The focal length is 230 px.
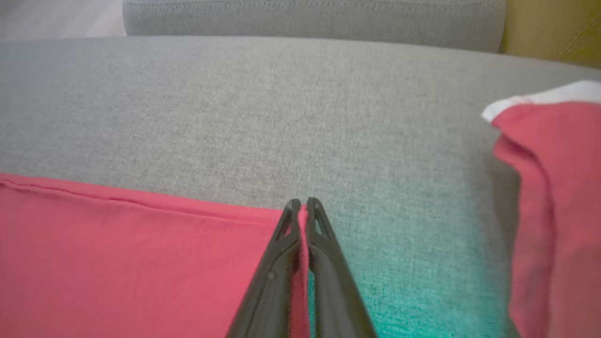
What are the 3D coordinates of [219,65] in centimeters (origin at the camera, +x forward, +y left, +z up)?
(16.8, 6.0, 8.9)

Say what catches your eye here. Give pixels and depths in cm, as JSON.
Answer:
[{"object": "red hem", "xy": [117, 263], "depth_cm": 9.8}, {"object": "shirt", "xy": [553, 211], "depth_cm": 6.3}]

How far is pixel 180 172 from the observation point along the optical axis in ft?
0.402

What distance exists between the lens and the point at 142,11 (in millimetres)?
308

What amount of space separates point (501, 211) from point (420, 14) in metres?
0.260

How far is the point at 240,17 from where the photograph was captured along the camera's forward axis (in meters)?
0.287

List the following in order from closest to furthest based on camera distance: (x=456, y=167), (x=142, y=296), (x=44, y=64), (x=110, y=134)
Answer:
(x=142, y=296) < (x=456, y=167) < (x=110, y=134) < (x=44, y=64)

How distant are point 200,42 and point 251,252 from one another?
0.611 feet

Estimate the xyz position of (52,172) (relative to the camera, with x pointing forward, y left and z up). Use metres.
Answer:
(0.130, 0.146, 0.009)

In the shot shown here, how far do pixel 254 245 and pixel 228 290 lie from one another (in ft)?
0.065

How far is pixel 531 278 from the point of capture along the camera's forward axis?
0.219ft

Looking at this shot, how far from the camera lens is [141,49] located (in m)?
0.191

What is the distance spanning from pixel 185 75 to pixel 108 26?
3.844 ft

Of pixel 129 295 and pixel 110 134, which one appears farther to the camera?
pixel 110 134

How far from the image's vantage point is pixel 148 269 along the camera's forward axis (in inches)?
3.78

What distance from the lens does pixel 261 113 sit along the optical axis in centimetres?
13.9

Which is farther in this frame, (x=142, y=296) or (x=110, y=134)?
(x=110, y=134)

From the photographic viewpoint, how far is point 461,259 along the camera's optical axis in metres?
0.096
